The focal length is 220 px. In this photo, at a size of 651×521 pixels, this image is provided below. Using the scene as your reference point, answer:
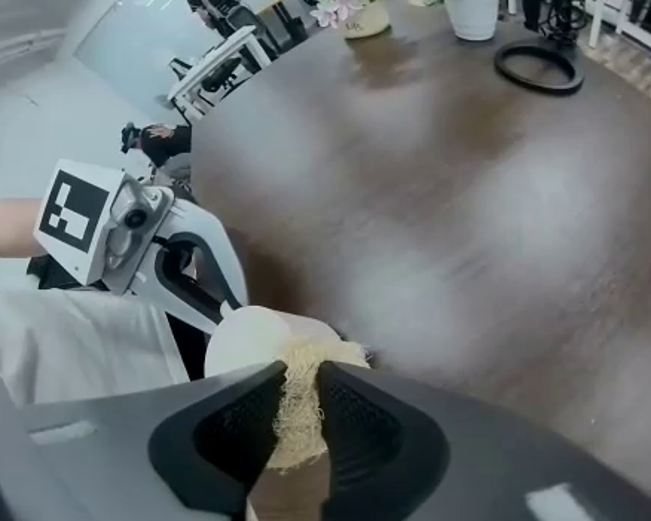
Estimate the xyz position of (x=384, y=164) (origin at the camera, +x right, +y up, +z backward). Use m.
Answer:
(0.072, 0.116, -0.256)

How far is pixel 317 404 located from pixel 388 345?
104 millimetres

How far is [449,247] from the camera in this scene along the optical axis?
0.196 metres

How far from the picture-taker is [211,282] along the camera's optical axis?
0.306 m

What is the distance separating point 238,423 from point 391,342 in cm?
15.2

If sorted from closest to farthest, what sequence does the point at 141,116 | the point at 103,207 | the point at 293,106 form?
the point at 103,207
the point at 293,106
the point at 141,116

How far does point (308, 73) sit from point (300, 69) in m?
0.057

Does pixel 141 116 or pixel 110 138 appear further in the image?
pixel 141 116

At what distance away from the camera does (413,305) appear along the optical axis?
7.58 inches

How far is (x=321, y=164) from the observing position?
29.8 centimetres

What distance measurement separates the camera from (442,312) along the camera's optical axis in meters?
0.181

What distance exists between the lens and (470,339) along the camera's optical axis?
0.541 feet

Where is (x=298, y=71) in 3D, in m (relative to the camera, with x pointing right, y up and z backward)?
(-0.062, 0.474, -0.460)

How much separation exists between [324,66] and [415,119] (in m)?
0.325

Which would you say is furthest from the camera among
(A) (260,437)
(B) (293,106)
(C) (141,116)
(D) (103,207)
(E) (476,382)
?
(C) (141,116)

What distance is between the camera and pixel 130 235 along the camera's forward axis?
138 mm

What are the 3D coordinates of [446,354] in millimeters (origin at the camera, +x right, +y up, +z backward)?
(100, -77, -169)

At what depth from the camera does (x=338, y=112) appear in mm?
329

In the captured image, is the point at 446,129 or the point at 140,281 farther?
the point at 446,129

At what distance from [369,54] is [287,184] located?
0.365m

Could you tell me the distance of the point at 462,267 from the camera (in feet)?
0.607

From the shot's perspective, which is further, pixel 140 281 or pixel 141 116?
pixel 141 116

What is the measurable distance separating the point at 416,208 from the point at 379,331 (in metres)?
0.128
